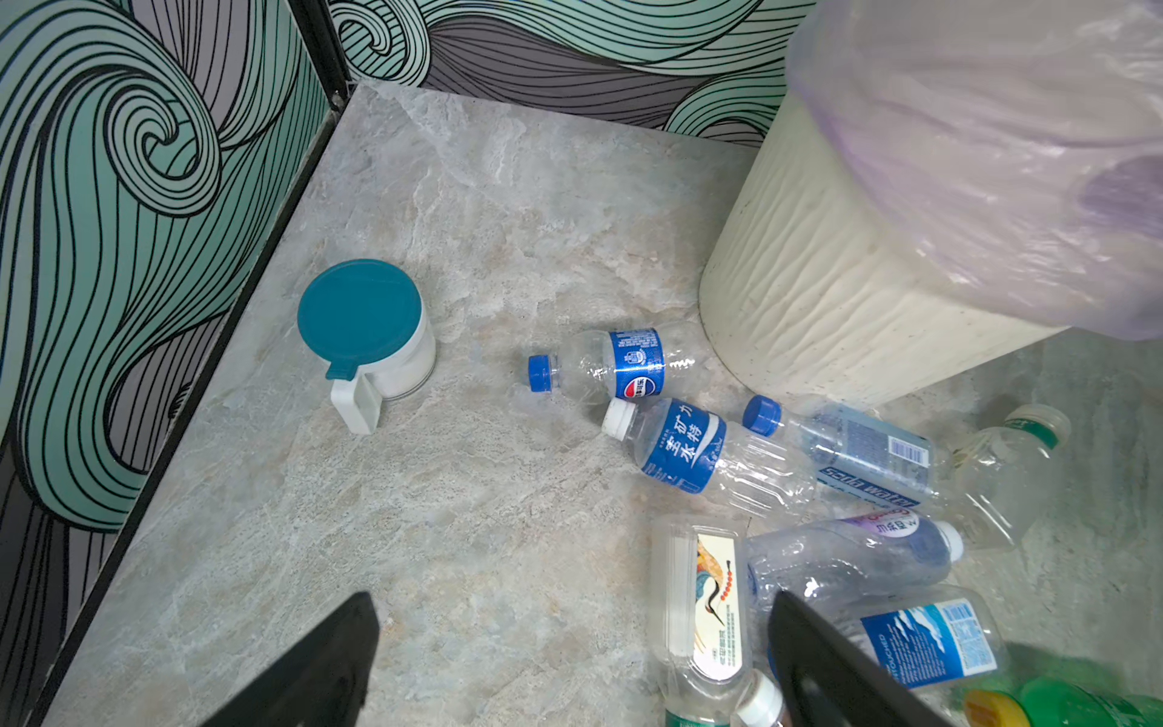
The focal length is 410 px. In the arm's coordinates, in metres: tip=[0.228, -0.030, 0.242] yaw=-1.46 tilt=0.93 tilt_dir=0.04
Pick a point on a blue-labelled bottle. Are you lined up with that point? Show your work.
Blue-labelled bottle: at (648, 361)
Going straight down, the gripper lands at: (537, 597)
Gap right in the image ≈ 0.084 m
Gap up in the image ≈ 0.162 m
Image right, in the arm's axes = (cos(yaw), sin(yaw)) = (cos(-1.46), sin(-1.46)) = (0.111, -0.994)
Image up, in the arm's axes = (-sin(yaw), cos(yaw)) = (0.994, 0.111)
Move = gap right · image right + gap up · image up = 0.084 · (0.111, -0.994) + 0.162 · (0.994, 0.111) = (0.170, -0.066) m
Target = tip + move = (0.228, -0.030) + (0.170, -0.066) = (0.398, -0.096) m
Length of the move = √(0.170² + (-0.066)²) = 0.182 m
Lined up (within 0.02 m)? 0.182 ≥ 0.02, so no
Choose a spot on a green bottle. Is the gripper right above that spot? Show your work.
Green bottle: at (1051, 703)
Going straight down, the gripper lands at: (537, 597)
Gap right in the image ≈ 0.356 m
Gap up in the image ≈ -0.064 m
Image right, in the arm's axes = (cos(yaw), sin(yaw)) = (cos(-1.46), sin(-1.46)) = (0.111, -0.994)
Image up, in the arm's axes = (-sin(yaw), cos(yaw)) = (0.994, 0.111)
Move = gap right · image right + gap up · image up = 0.356 · (0.111, -0.994) + (-0.064) · (0.994, 0.111) = (-0.024, -0.361) m
Target = tip + move = (0.228, -0.030) + (-0.024, -0.361) = (0.204, -0.391) m
Length of the move = √((-0.024)² + (-0.361)²) = 0.362 m
Lined up (within 0.02 m)? 0.362 ≥ 0.02, so no
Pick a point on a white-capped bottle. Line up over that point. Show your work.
White-capped bottle: at (696, 452)
Going straight down, the gripper lands at: (537, 597)
Gap right in the image ≈ 0.115 m
Gap up in the image ≈ 0.089 m
Image right, in the arm's axes = (cos(yaw), sin(yaw)) = (cos(-1.46), sin(-1.46)) = (0.111, -0.994)
Image up, in the arm's axes = (-sin(yaw), cos(yaw)) = (0.994, 0.111)
Move = gap right · image right + gap up · image up = 0.115 · (0.111, -0.994) + 0.089 · (0.994, 0.111) = (0.101, -0.104) m
Target = tip + move = (0.228, -0.030) + (0.101, -0.104) = (0.329, -0.134) m
Length of the move = √(0.101² + (-0.104)²) = 0.145 m
Lined up already (within 0.02 m)? 0.145 ≥ 0.02, so no
